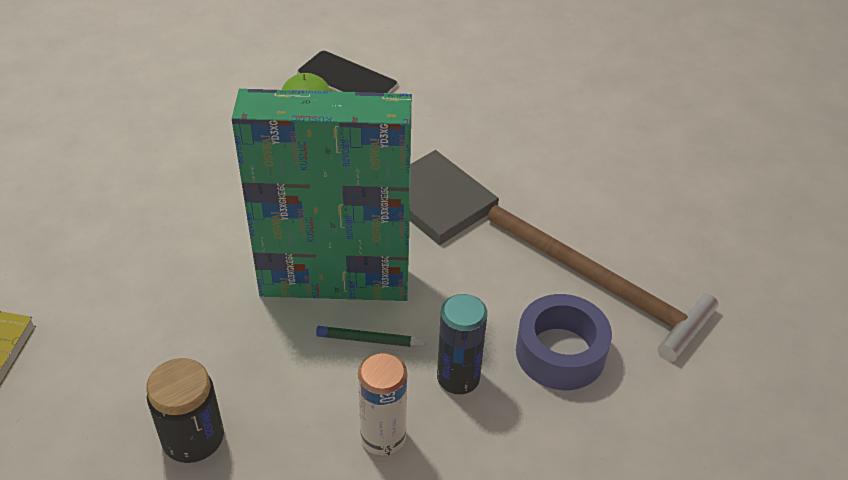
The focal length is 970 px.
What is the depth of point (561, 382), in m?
1.165
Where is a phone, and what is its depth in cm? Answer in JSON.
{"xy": [347, 75], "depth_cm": 157.9}
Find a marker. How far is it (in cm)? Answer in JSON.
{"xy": [368, 336], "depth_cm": 121.0}
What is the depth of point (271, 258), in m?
1.210
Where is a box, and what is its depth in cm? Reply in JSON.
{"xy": [326, 191], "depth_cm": 112.3}
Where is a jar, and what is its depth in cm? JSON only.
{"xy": [185, 410], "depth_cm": 102.2}
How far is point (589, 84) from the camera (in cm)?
159.1
